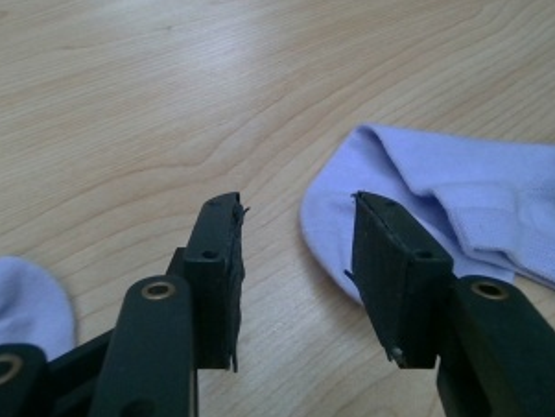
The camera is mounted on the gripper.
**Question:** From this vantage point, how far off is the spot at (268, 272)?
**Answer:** 14.7 cm

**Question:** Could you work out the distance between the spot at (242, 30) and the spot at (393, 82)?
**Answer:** 9.0 cm

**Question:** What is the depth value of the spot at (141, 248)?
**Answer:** 14.7 cm

